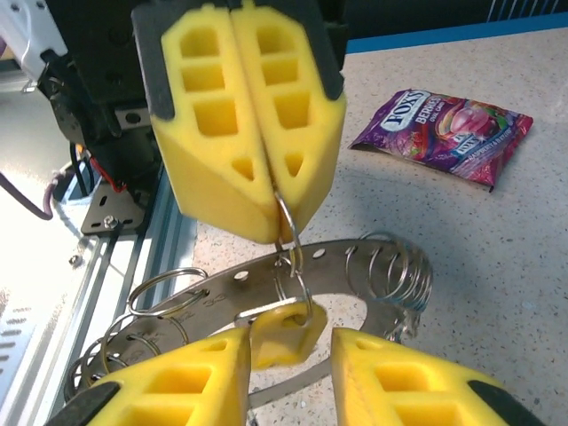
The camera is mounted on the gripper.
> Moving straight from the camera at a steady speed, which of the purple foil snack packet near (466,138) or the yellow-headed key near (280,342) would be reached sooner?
the yellow-headed key
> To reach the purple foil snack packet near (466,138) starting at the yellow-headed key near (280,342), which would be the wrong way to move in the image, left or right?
left
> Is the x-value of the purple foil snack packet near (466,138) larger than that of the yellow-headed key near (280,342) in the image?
yes
